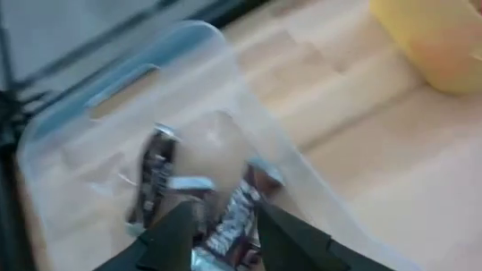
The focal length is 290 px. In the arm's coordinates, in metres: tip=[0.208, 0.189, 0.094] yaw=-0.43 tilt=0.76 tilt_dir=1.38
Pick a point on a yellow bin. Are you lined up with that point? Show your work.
Yellow bin: pixel (434, 27)
Where the gripper would land if lowered straight down: (244, 241)
Gap right in the image ≈ 0.127 m
Gap up in the image ≈ 0.121 m
Image right, in the arm's axes = (cos(yaw), sin(yaw)) = (cos(-0.43), sin(-0.43)) = (0.909, -0.417)
Image up, in the arm's axes = (-sin(yaw), cos(yaw)) = (0.417, 0.909)
Move = gap right * image right + gap up * image up = 0.127 * (0.909, -0.417) + 0.121 * (0.417, 0.909) = (0.166, 0.057) m
New position = tip + move = (0.208, 0.189) + (0.166, 0.057) = (0.374, 0.246) m
Distance to move = sqrt(0.166^2 + 0.057^2) = 0.176 m
Lined up (within 0.02 m)? 0.176 >= 0.02, so no
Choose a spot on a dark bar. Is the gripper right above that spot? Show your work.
Dark bar: pixel (14, 258)
Where the gripper would land if lowered straight down: (244, 241)
Gap right in the image ≈ -0.177 m
Gap up in the image ≈ -0.008 m
Image right, in the arm's axes = (cos(yaw), sin(yaw)) = (cos(-0.43), sin(-0.43)) = (0.909, -0.417)
Image up, in the arm's axes = (-sin(yaw), cos(yaw)) = (0.417, 0.909)
Move = gap right * image right + gap up * image up = -0.177 * (0.909, -0.417) + (-0.008) * (0.417, 0.909) = (-0.164, 0.067) m
New position = tip + move = (0.208, 0.189) + (-0.164, 0.067) = (0.044, 0.256) m
Distance to move = sqrt((-0.164)^2 + 0.067^2) = 0.177 m
Lined up (within 0.02 m)? 0.177 >= 0.02, so no
